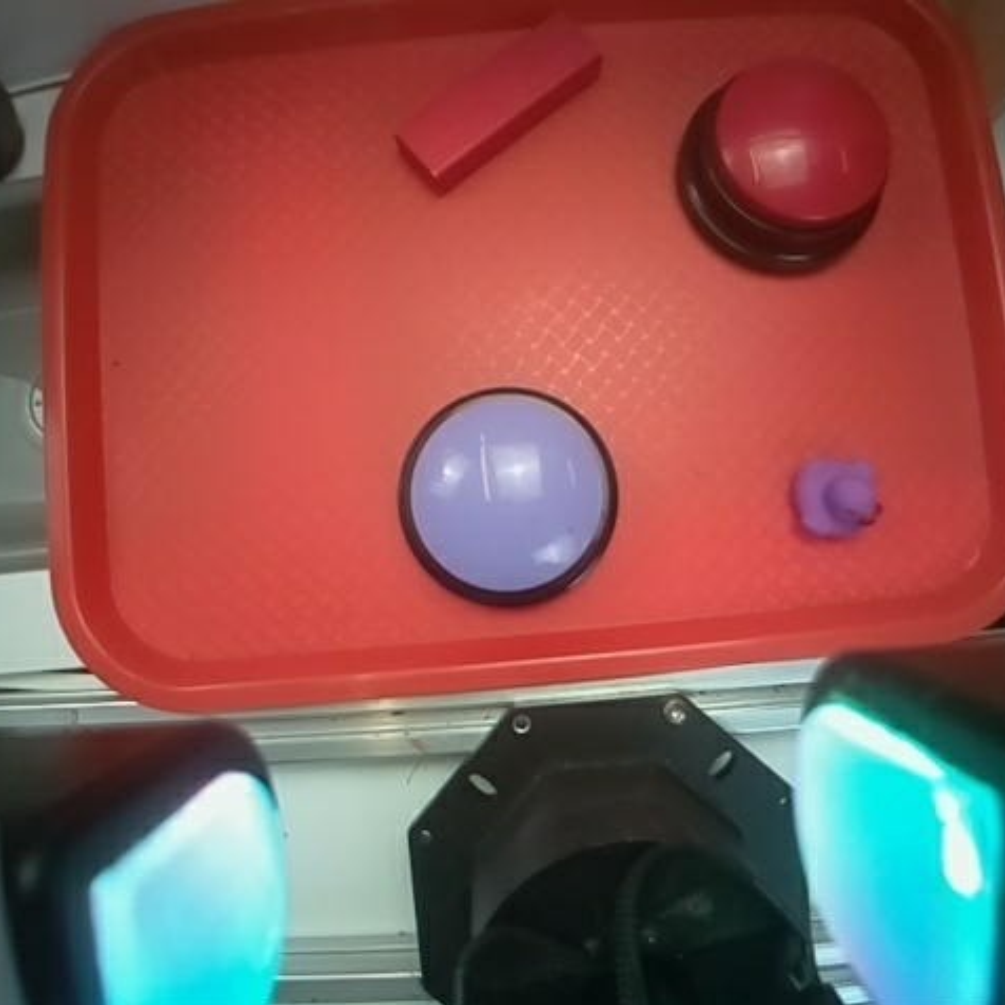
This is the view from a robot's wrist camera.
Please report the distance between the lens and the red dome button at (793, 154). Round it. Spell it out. twenty-seven centimetres
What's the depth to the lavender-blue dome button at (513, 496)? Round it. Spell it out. twenty-six centimetres
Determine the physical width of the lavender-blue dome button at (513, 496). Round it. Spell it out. eight centimetres
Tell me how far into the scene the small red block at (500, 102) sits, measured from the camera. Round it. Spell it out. twenty-nine centimetres
